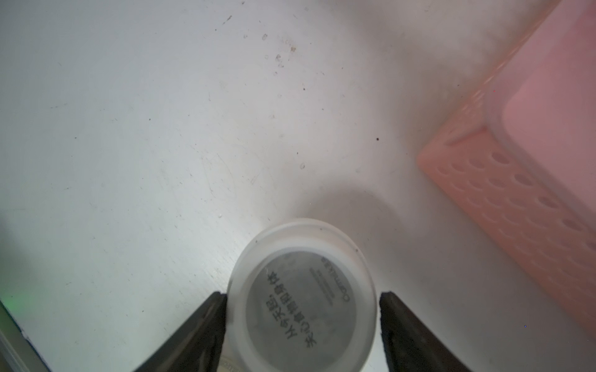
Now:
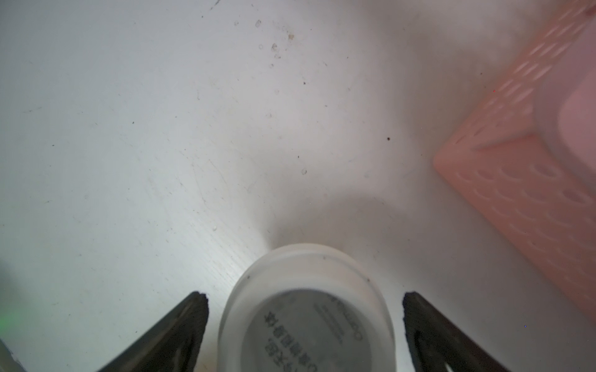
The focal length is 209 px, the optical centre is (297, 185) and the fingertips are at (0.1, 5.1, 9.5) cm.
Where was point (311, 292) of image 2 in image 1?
[309, 254]
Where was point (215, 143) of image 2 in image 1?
[223, 139]
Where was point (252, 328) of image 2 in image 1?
[256, 285]
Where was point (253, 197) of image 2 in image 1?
[256, 188]
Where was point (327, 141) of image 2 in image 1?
[323, 140]
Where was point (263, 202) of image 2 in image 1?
[264, 193]
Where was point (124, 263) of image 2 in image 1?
[135, 246]
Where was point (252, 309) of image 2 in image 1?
[256, 266]
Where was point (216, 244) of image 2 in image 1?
[221, 230]
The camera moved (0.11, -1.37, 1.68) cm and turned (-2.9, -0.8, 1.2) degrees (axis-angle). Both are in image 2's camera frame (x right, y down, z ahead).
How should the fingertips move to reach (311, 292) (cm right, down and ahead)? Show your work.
In image 1: (309, 254)
Lens distortion: small
With the camera's turn undone = (309, 254) rotated by (2.9, 0.8, -1.2) degrees = (313, 242)
Shift in y = 242 - 292 = -50 px
Pixels from centre = 242 - 185 = 57 px
Depth = (focal length * move down - pixels from centre * move ahead) / shift = (209 * (-1.37) - 57 * 1.68) / (-50) = (-286.33 - 95.76) / (-50) = -382.09 / (-50) = 7.6 cm
Right of the camera: about 0.5 cm
Down from the camera: about 3.6 cm
From the fingertips = (right, down, depth) - fingertips = (0.5, 3.6, 7.6) - (0.1, 5.1, 9.5) = (0.4, -1.5, -1.9) cm
Between the fingers? no
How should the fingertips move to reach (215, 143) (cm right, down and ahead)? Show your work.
In image 1: (223, 139)
Lens distortion: small
With the camera's turn undone = (223, 139) rotated by (2.9, 0.8, -1.2) degrees = (224, 130)
Shift in y = 130 - 143 = -13 px
Pixels from centre = 130 - 185 = -55 px
Depth = (focal length * move down - pixels from centre * move ahead) / shift = (209 * (-1.37) - (-55) * 1.68) / (-13) = (-286.33 - (-92.4)) / (-13) = -193.93 / (-13) = 14.9 cm
Right of the camera: about -5.8 cm
Down from the camera: about -2.8 cm
From the fingertips = (right, down, depth) - fingertips = (-5.8, -2.8, 14.9) - (0.1, 5.1, 9.5) = (-5.9, -7.9, 5.4) cm
Between the fingers? no
